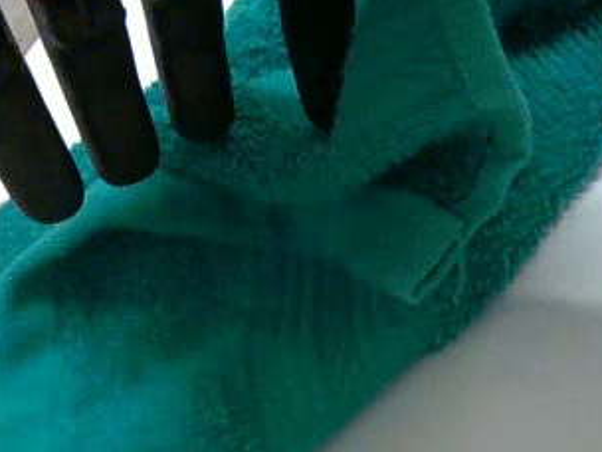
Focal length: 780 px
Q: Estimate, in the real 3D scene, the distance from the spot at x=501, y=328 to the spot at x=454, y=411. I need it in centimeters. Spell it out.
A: two centimetres
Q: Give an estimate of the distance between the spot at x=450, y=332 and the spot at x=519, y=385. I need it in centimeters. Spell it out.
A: two centimetres
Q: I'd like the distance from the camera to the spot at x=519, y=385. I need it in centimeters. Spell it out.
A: fourteen centimetres
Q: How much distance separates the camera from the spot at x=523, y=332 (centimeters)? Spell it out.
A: fifteen centimetres
